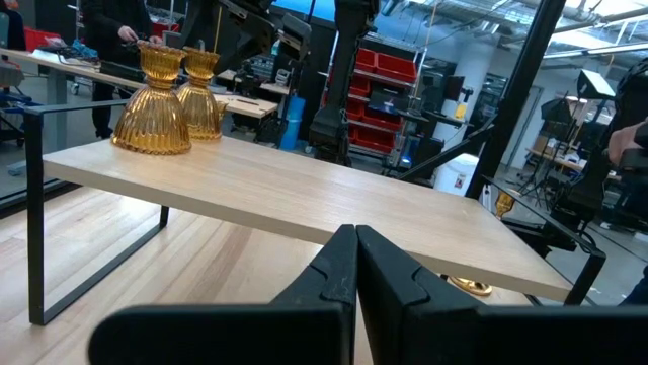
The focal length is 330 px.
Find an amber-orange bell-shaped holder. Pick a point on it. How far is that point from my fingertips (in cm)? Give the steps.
Where the fingertips would meet: pixel (357, 243), depth ≈ 11.0 cm
Amber-orange bell-shaped holder: pixel (152, 131), depth ≈ 28.6 cm
Ahead = object depth - fingertip depth = 28.6 - 11.0 = 17.6 cm
Right of the fingertips ≈ -16.3 cm
Down from the fingertips ≈ -6.7 cm
Distance = √(ahead² + right² + down²) = √(17.6² + (-16.3)² + (-6.7)²) = 24.9 cm
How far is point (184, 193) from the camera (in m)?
0.231
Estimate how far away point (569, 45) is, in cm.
370.0
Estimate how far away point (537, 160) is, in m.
3.544
